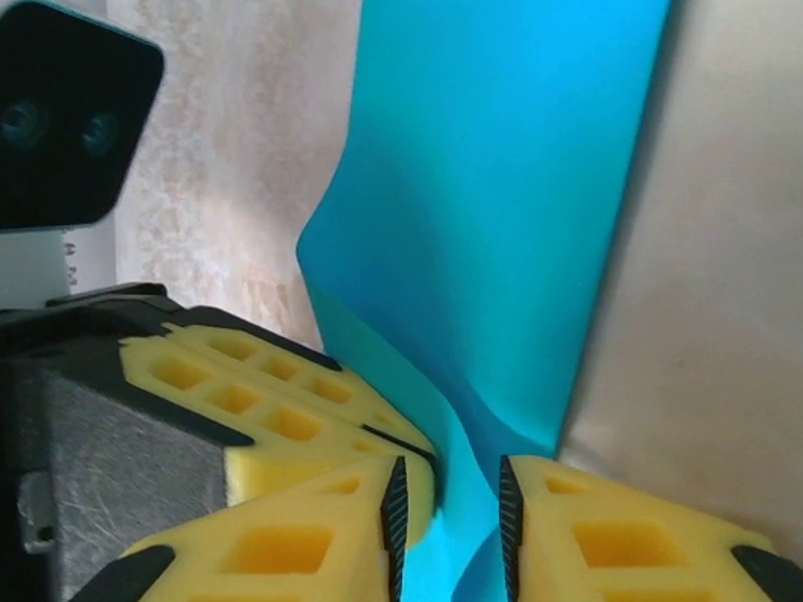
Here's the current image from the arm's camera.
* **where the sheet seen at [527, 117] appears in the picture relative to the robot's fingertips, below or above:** Above.
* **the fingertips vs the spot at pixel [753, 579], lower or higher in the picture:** Higher.
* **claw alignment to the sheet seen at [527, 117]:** 1 inch to the right and 2 inches up.
